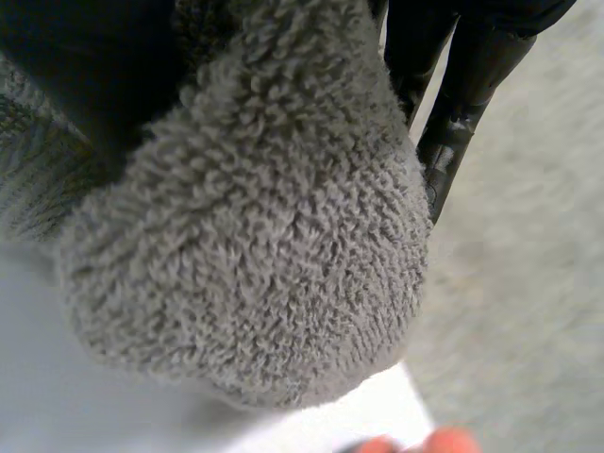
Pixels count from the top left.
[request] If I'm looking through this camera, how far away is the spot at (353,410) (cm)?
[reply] 32.6
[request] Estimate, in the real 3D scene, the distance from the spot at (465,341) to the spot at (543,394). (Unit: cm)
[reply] 10.6
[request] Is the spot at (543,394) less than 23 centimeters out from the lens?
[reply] No
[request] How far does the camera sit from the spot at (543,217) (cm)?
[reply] 45.7
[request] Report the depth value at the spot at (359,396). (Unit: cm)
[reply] 35.1
